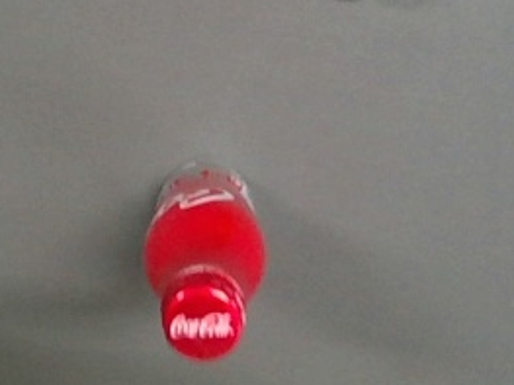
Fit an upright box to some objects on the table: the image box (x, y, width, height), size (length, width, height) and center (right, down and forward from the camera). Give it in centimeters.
- red coca-cola bottle: [145, 164, 121, 196]; [4.6, 3.9, 19.0]; [-2.4, 1.5, 33.6] cm

